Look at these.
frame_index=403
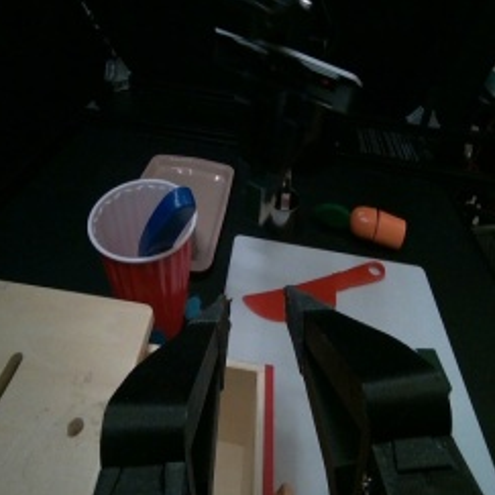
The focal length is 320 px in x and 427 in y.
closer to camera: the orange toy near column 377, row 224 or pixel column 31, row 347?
pixel column 31, row 347
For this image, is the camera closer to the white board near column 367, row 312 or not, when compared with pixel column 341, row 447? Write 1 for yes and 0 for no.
0
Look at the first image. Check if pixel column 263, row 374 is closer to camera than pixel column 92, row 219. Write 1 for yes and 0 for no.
1
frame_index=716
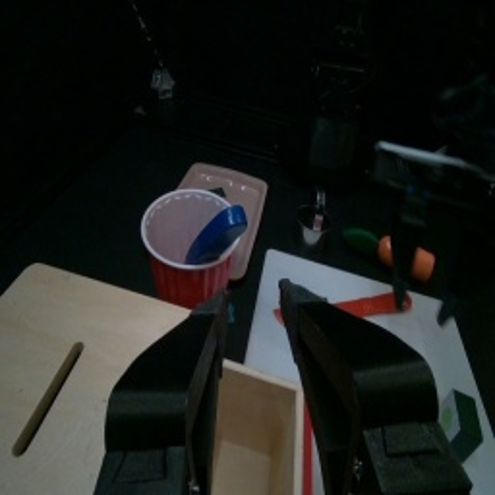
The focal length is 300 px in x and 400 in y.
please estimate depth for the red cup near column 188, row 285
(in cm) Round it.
approx. 26 cm
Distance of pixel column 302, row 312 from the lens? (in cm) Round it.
approx. 11 cm
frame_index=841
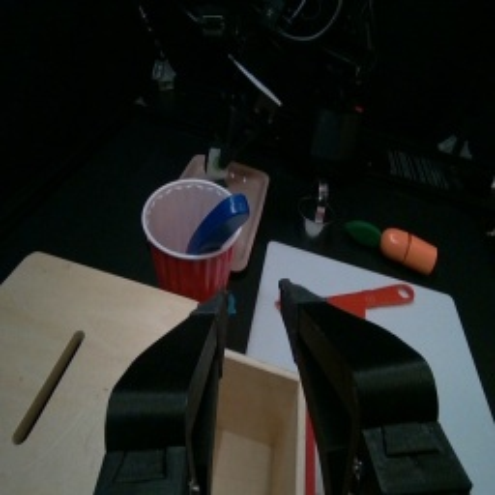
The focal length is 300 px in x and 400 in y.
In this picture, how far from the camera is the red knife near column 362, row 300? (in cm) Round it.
approx. 36 cm
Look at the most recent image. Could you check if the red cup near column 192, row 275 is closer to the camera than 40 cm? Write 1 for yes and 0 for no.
1
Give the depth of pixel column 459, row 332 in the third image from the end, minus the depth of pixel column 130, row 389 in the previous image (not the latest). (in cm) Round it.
27 cm
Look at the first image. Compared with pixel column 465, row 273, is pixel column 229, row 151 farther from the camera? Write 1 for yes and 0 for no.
1
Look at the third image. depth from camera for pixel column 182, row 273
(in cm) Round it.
approx. 26 cm
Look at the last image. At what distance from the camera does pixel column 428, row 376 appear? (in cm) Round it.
approx. 7 cm
